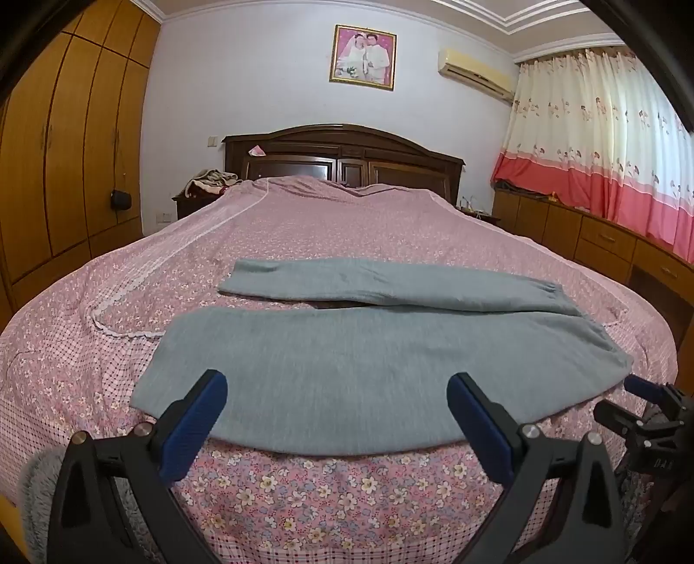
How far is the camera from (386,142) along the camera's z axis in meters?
2.050

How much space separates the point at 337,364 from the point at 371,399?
53 mm

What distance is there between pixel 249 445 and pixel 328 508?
0.252 feet

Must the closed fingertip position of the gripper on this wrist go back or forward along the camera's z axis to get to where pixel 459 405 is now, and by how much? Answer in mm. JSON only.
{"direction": "back", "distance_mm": 28}

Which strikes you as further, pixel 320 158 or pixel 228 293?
pixel 320 158

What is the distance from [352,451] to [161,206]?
276.2 cm

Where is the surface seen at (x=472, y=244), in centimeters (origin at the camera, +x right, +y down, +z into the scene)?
(44.8, -16.6, 77.4)

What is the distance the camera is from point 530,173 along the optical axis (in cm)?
197.3

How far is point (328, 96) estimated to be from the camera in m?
1.861

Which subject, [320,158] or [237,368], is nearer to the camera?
[237,368]

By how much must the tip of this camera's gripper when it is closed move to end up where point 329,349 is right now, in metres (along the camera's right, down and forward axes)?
(-0.005, 0.022, 0.145)

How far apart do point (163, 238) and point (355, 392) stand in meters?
0.678

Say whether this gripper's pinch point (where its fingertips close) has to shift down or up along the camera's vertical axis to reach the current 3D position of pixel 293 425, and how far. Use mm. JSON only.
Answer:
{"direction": "down", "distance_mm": 69}

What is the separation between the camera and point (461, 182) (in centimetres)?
234.7

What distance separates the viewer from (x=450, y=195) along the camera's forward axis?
225.3cm

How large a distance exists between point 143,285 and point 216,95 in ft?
7.777

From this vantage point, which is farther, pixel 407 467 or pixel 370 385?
pixel 370 385

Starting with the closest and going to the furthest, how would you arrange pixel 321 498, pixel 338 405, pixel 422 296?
pixel 321 498
pixel 338 405
pixel 422 296

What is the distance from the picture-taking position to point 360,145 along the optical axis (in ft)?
6.689

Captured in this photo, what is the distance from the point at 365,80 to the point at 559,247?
7.332 feet

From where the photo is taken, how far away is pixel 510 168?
2.200 meters

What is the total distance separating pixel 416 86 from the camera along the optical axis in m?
1.855

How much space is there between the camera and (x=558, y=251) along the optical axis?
164.1 cm

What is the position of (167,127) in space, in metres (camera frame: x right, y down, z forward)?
(-1.597, -1.597, 1.781)

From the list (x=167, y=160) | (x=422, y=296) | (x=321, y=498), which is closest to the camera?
(x=321, y=498)

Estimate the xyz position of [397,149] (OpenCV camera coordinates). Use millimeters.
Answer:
(564, -1308, 2084)

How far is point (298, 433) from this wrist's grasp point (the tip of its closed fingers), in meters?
0.098
